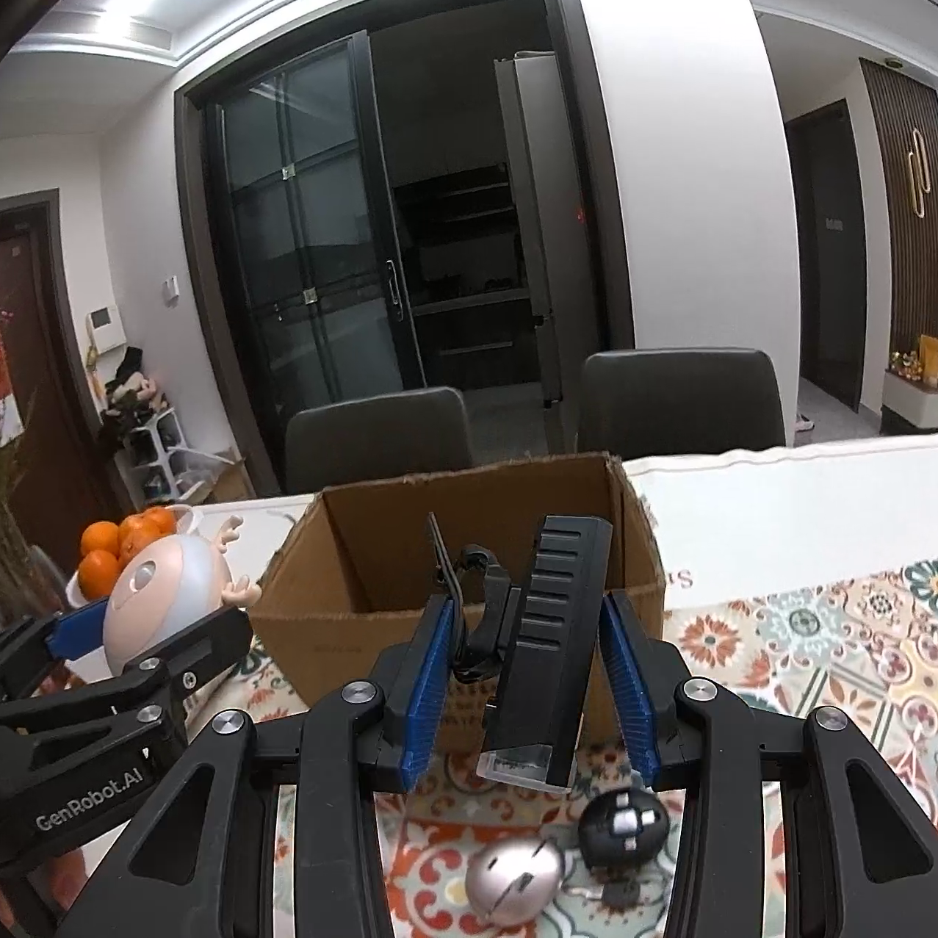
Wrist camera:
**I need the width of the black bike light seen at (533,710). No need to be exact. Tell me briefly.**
For the black bike light seen at (533,710), the width is 2 cm.

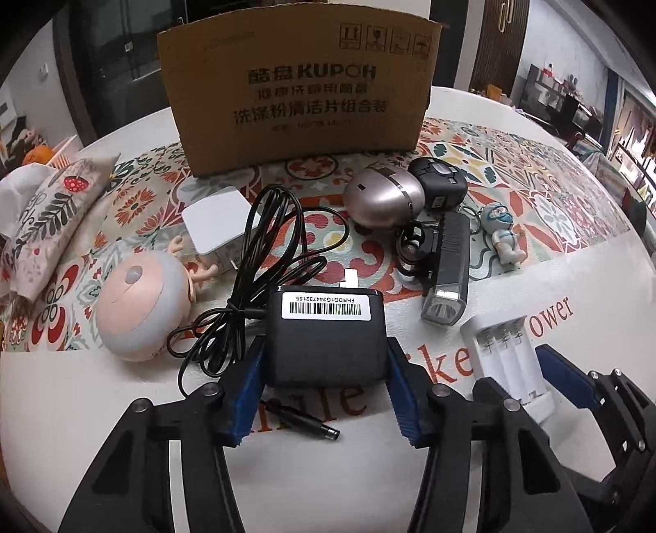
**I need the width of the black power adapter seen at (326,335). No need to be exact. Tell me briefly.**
For the black power adapter seen at (326,335), the width is 5 cm.

